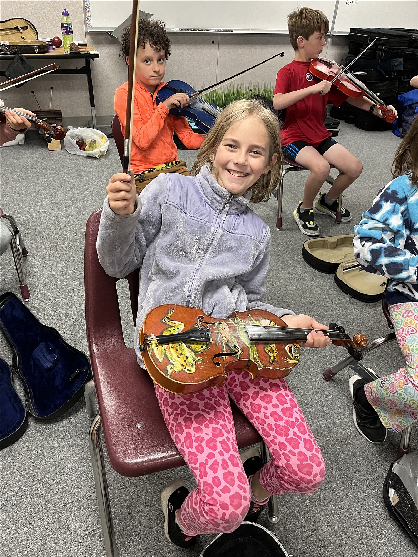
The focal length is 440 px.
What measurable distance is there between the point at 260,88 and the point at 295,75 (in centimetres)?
213

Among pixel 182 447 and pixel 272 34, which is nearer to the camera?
pixel 182 447

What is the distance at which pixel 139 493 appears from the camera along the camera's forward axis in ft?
4.06

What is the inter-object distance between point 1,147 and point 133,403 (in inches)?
120

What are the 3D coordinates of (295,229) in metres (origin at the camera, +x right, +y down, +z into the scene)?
(0.51, -0.29, 2.62)

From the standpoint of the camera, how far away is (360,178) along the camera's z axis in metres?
3.29

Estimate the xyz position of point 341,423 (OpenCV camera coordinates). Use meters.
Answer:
(0.44, 0.49, 1.49)

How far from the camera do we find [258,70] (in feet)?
14.0

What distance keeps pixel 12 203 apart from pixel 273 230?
1553mm

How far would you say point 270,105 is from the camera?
322 cm

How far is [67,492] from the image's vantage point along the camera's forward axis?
1227 millimetres

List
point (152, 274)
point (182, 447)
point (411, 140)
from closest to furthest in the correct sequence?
1. point (182, 447)
2. point (152, 274)
3. point (411, 140)

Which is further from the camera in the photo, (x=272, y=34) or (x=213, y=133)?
(x=272, y=34)

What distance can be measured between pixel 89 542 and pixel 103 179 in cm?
235

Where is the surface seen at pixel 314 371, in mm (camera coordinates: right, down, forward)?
(397, 347, 1666)

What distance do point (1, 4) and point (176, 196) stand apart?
3.27 metres

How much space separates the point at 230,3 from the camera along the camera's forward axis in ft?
12.6

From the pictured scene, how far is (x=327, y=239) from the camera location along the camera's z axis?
7.80 ft

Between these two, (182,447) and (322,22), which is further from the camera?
(322,22)

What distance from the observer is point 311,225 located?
2.57 meters

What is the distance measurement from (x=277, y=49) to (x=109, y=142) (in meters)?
1.87

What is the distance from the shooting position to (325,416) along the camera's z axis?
1505 millimetres

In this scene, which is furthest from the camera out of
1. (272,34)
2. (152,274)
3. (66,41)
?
(272,34)
